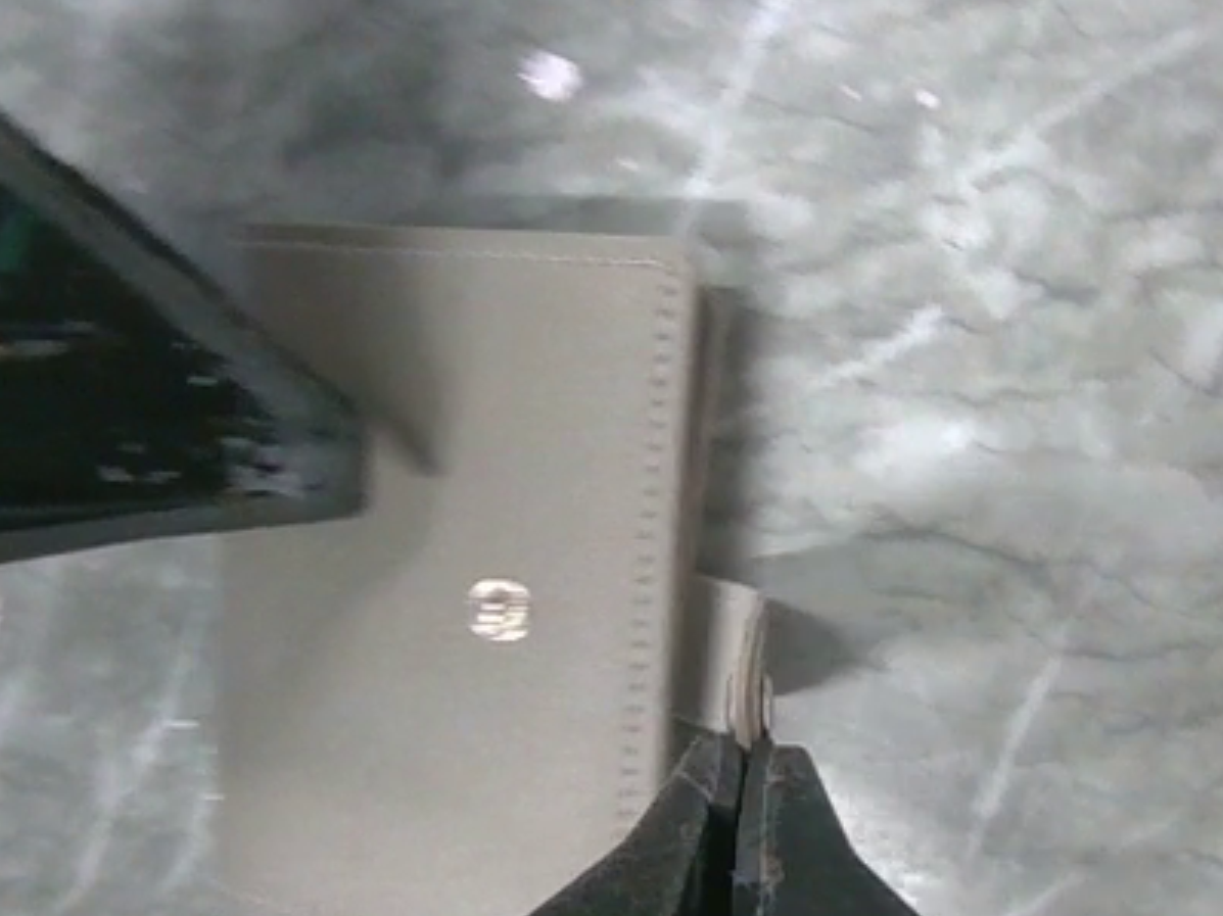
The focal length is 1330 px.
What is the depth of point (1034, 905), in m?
0.190
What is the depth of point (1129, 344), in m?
0.175
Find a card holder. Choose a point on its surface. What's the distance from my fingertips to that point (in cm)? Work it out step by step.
Where the fingertips would meet: pixel (754, 779), depth ≈ 14.9 cm
Card holder: pixel (467, 497), depth ≈ 18.8 cm
Forward = object depth - fingertip depth = 18.8 - 14.9 = 3.9 cm
Right of the fingertips ≈ -4.2 cm
Down from the fingertips ≈ -3.5 cm
Straight-line distance = √(forward² + right² + down²) = √(3.9² + (-4.2)² + (-3.5)²) = 6.7 cm
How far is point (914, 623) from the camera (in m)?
0.189
